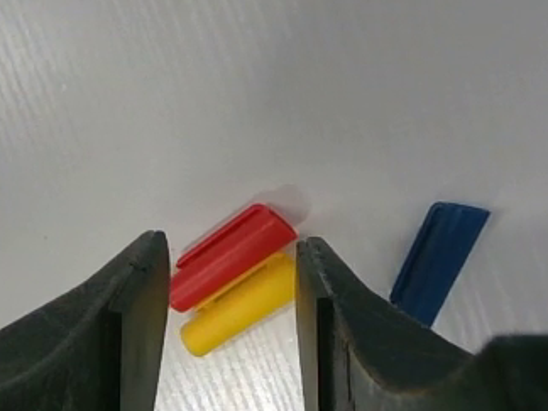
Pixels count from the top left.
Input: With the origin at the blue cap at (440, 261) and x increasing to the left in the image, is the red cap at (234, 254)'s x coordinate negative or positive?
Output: positive
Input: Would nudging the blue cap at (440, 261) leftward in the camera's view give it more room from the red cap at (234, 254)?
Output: no
